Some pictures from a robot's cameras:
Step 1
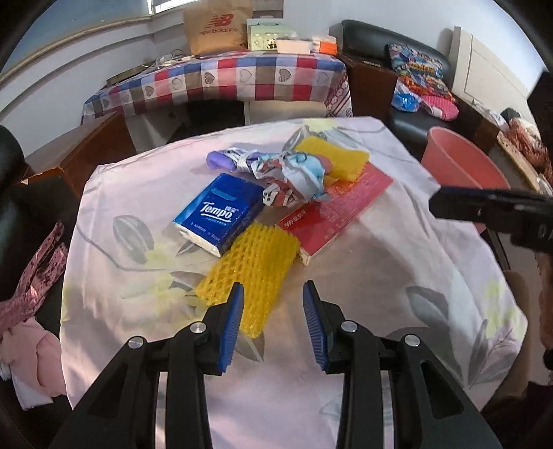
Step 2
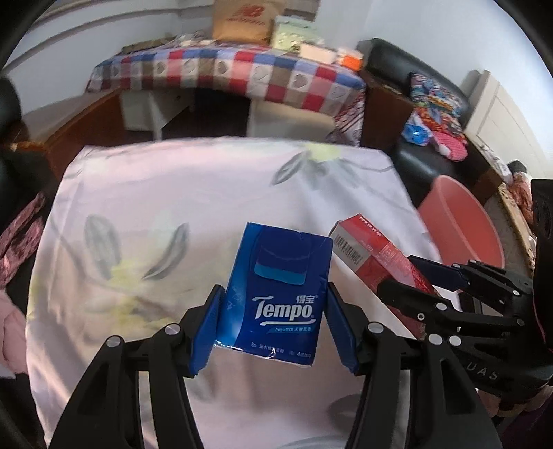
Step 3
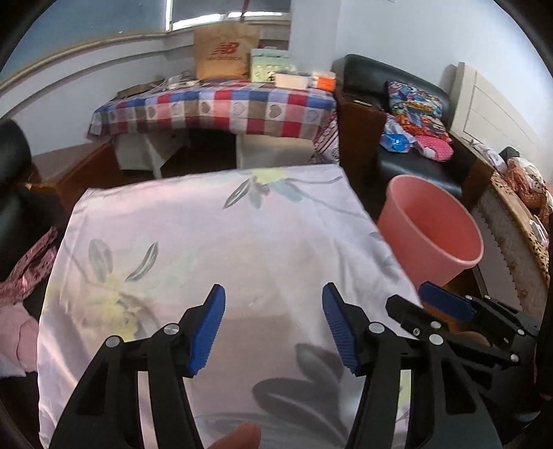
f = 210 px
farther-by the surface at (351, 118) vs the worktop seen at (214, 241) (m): 0.424
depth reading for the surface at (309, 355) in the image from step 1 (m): 0.137
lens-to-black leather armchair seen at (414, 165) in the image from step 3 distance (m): 0.781
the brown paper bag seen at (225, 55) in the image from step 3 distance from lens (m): 0.847
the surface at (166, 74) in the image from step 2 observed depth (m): 0.629
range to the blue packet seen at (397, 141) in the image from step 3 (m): 0.777
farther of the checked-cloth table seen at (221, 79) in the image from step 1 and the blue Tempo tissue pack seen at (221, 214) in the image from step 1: checked-cloth table
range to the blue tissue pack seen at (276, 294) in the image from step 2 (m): 0.106
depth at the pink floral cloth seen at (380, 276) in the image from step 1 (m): 0.173
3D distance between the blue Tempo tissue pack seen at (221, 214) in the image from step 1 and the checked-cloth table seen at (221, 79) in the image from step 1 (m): 0.799
